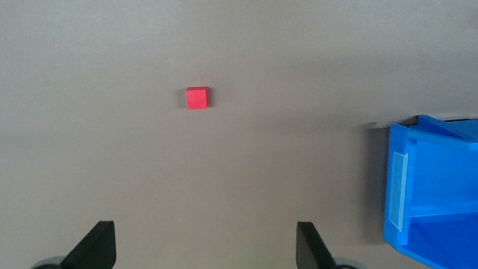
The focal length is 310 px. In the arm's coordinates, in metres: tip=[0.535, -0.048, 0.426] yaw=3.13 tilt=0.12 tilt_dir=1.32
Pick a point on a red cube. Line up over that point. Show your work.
Red cube: at (197, 101)
Going straight down, the gripper lands at: (227, 111)
Offset right in the image: about -0.050 m
Offset up in the image: about 0.024 m
Image right, in the arm's axes = (cos(yaw), sin(yaw)) = (cos(3.13), sin(3.13)) = (-1.000, 0.012)
Image up, in the arm's axes = (-sin(yaw), cos(yaw)) = (-0.012, -1.000)
Move = offset right * image right + offset up * image up = -0.050 * (-1.000, 0.012) + 0.024 * (-0.012, -1.000) = (0.050, -0.025) m
New position = tip + move = (0.535, -0.048) + (0.050, -0.025) = (0.585, -0.073) m
Length of the move = sqrt(0.050^2 + (-0.025)^2) = 0.056 m
Lined up before the move (within 0.02 m)? 0.056 >= 0.02, so no
